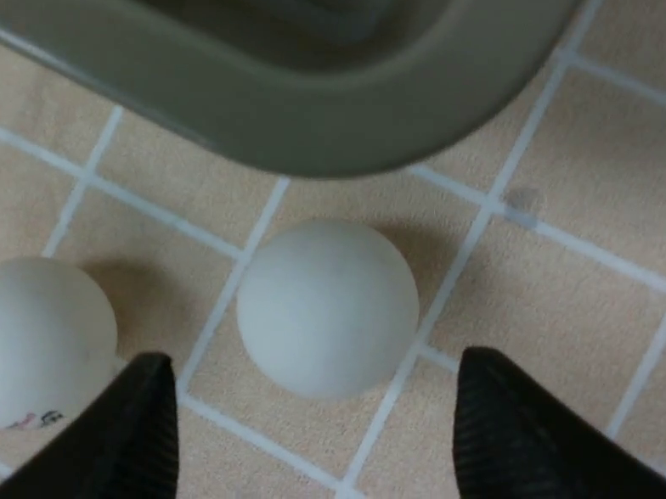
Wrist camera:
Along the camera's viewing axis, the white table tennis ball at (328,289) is 0.16 meters out.
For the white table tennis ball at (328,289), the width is 0.04 meters.
